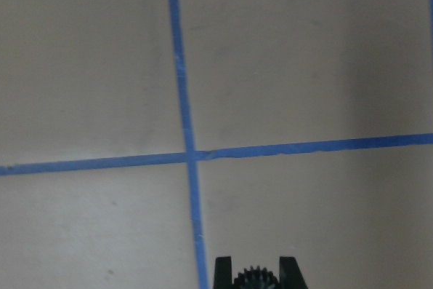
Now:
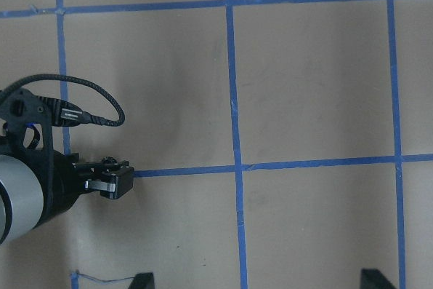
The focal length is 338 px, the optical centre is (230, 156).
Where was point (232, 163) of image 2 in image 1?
[182, 149]
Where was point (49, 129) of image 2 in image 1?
moved
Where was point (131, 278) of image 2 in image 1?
out of view
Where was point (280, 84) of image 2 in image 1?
[251, 23]
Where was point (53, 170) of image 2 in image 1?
moved
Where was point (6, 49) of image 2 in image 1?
out of view
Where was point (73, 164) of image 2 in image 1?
moved
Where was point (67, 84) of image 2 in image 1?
out of view
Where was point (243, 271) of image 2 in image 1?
out of view
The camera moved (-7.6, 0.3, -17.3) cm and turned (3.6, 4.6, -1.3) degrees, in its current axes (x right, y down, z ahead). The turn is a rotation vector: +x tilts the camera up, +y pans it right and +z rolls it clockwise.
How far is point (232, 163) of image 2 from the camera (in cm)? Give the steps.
Match in image 1: (182, 149)
Lens distortion: small
Corrected for the turn = (182, 149) rotated by (-3.6, -4.6, 1.3) degrees = (154, 169)
Parallax in x = 154 - 232 = -78 px
Pixels from centre = 154 - 230 = -76 px
Depth = (focal length · move right - pixels from centre · move ahead) / parallax = (338 · (-7.6) - (-76) · (-17.3)) / (-78) = (-2568.8 - 1314.8) / (-78) = -3883.6 / (-78) = 49.8 cm
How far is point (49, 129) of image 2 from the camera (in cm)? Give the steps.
Match in image 1: it moved, so can't triangulate
Depth by eye ≈ 31.6 cm
